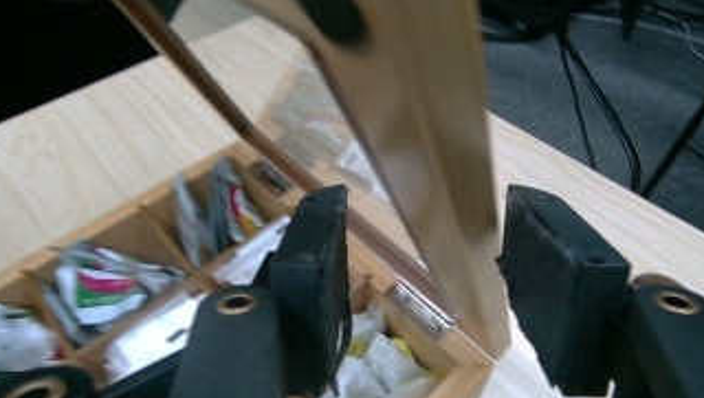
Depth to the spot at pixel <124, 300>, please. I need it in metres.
It's about 0.271 m away.
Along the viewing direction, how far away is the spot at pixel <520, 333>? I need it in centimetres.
It's about 31.8 cm away.
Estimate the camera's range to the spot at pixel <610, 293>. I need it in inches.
It's 2.7 in away.
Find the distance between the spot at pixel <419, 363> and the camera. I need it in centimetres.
I'd estimate 26.9 cm.
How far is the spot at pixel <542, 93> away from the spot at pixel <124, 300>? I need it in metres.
roughly 1.470 m
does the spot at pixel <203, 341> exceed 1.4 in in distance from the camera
yes
